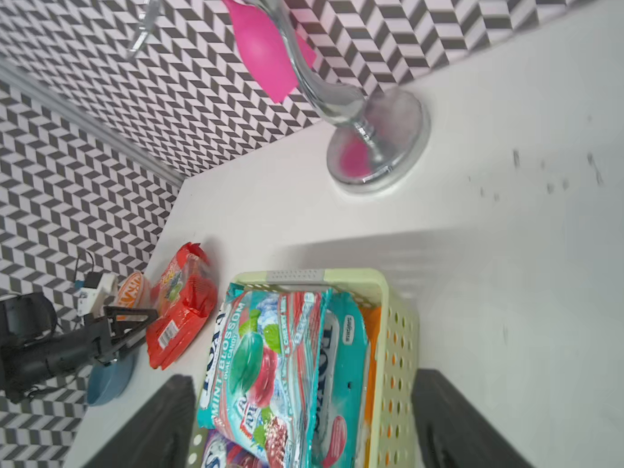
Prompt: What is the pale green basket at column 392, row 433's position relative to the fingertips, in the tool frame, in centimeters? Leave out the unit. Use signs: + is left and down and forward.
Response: [-7.4, +13.8, +6.3]

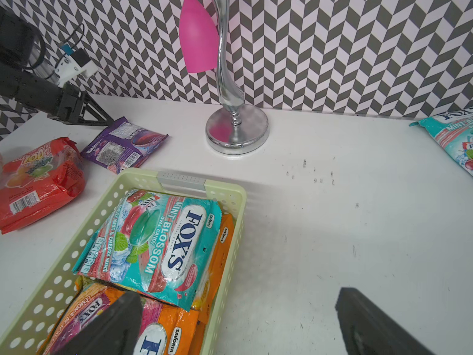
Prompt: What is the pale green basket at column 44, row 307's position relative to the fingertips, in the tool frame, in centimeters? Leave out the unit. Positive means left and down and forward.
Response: [+22.2, +15.2, +9.3]

